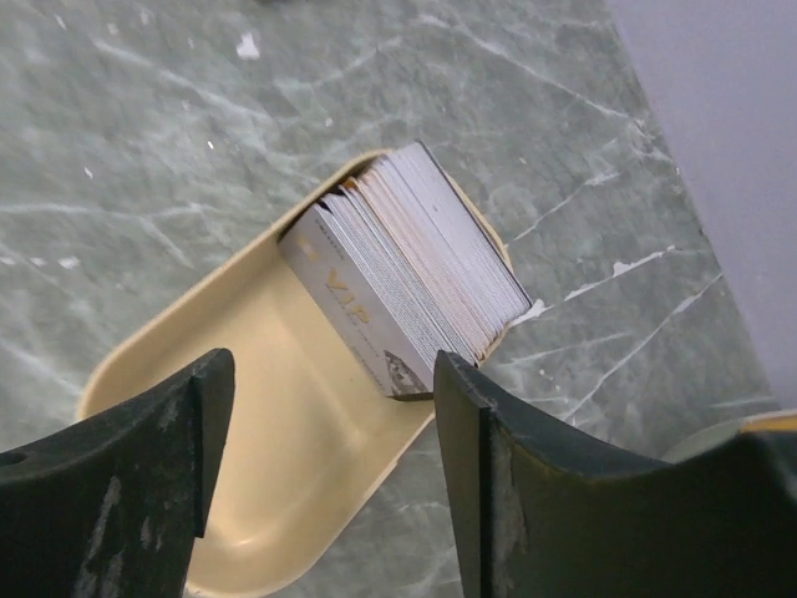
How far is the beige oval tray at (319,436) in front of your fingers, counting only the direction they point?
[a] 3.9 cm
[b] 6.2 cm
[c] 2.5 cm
c

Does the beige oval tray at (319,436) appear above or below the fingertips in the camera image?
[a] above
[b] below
b

